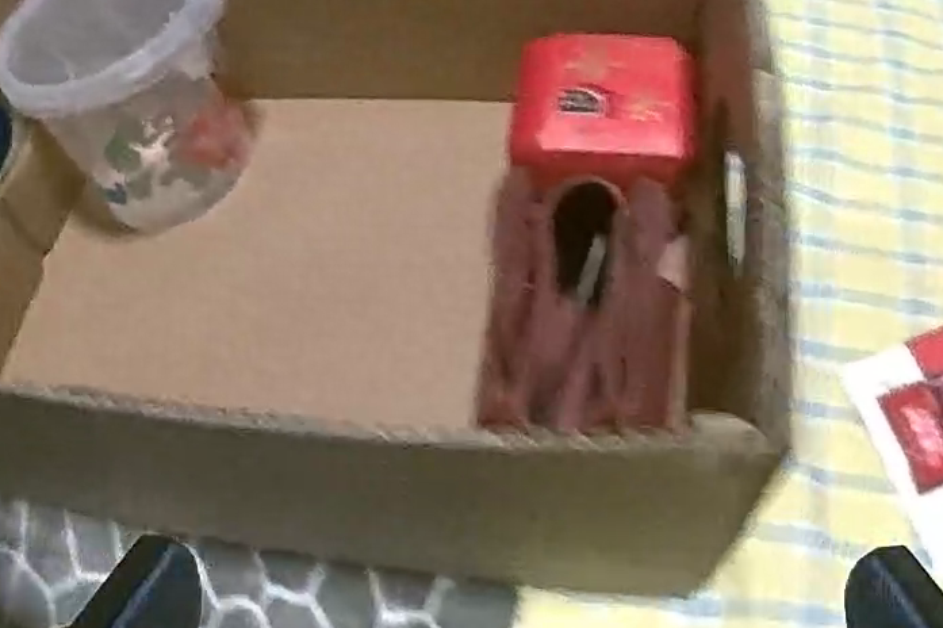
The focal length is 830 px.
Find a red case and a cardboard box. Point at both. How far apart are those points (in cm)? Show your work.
Red case: at (606, 103), depth ≈ 33.0 cm
Cardboard box: at (260, 371), depth ≈ 33.8 cm
Gap across the image ≈ 18.2 cm
Depth gap = 33.8 - 33.0 = 0.8 cm
Distance = √(gap across the image² + depth gap²) = √(18.2² + 0.8²) = 18.2 cm
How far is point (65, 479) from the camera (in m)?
0.255
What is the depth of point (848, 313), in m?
0.344
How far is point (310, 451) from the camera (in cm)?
18.7
